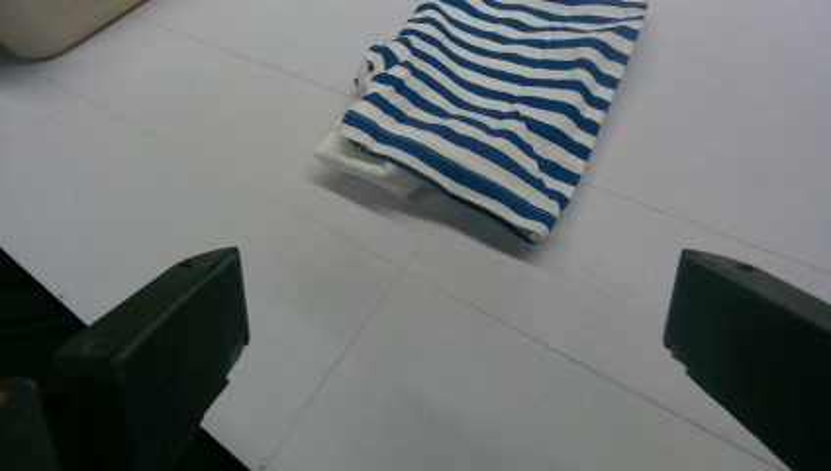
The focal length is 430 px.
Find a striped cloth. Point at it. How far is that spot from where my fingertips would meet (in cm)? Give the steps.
Where the fingertips would meet: pixel (448, 259), depth ≈ 11.2 cm
Striped cloth: pixel (471, 122), depth ≈ 23.1 cm
Forward = object depth - fingertip depth = 23.1 - 11.2 = 11.9 cm
Right of the fingertips ≈ 2.2 cm
Down from the fingertips ≈ -6.7 cm
Straight-line distance = √(forward² + right² + down²) = √(11.9² + 2.2² + (-6.7)²) = 13.8 cm
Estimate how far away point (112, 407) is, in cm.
5.5
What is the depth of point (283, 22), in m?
0.349
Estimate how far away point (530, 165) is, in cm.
21.7
